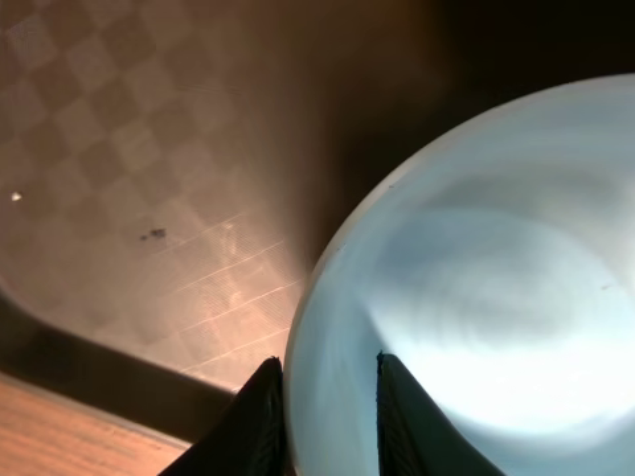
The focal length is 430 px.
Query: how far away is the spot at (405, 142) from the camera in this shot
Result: Looks like 4.6 inches.
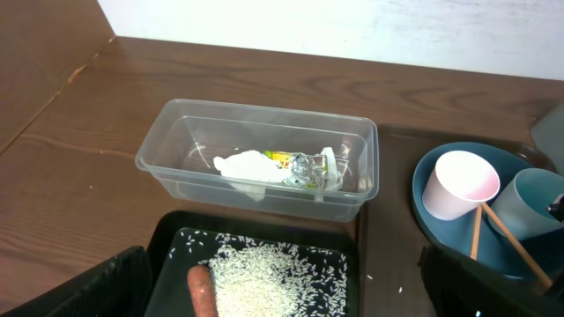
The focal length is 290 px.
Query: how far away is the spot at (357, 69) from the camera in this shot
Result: Looks like 24.7 inches.
